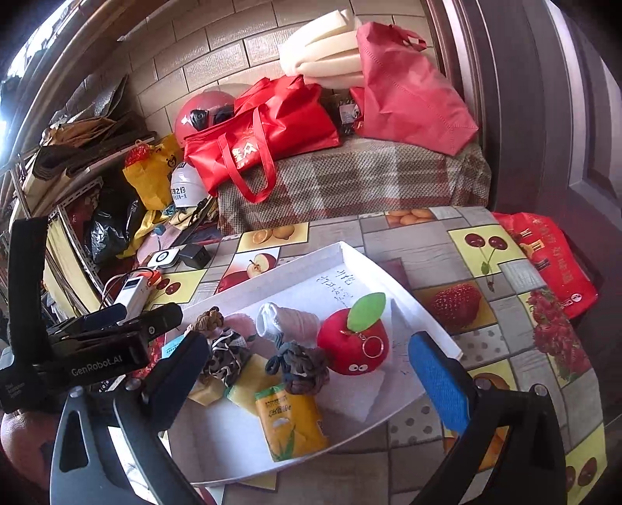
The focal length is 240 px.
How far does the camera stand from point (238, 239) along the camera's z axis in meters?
0.536

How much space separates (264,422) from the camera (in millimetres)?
183

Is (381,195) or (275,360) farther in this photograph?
(381,195)

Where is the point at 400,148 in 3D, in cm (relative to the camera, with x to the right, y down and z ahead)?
(20.8, -26.1, 47.1)

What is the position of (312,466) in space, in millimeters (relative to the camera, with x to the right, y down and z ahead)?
(4, 197, 169)

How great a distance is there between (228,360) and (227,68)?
964 mm

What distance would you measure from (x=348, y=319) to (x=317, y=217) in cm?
45.9

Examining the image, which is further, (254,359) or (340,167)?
(340,167)

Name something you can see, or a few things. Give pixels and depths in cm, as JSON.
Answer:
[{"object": "yellow tissue pack", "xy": [292, 422], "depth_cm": 17.6}, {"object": "grey-brown knitted knot", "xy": [301, 367], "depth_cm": 18.2}, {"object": "rolled white sock", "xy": [284, 319], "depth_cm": 23.3}, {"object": "red plush apple", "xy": [352, 348], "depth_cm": 19.8}]

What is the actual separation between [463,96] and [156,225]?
1.103 m

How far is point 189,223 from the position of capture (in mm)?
707

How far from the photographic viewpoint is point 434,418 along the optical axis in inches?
7.04

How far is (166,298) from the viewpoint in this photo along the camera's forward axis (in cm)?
43.2

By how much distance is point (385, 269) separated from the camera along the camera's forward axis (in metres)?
0.365

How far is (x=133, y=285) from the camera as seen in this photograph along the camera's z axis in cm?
42.4

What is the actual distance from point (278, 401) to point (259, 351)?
8.1cm

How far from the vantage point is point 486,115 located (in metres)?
0.404

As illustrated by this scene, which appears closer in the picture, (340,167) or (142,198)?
(340,167)
